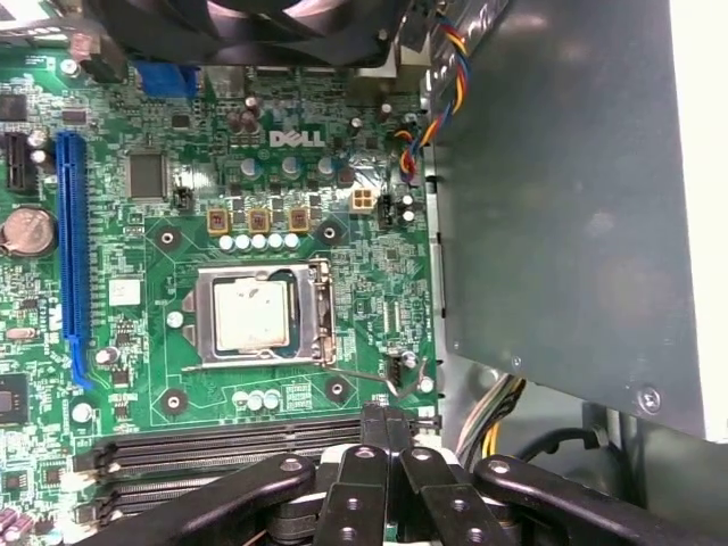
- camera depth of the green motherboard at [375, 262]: 22 cm
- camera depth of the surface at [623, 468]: 25 cm
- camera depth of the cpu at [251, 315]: 21 cm
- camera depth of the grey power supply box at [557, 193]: 13 cm
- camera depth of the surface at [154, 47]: 15 cm
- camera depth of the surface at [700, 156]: 9 cm
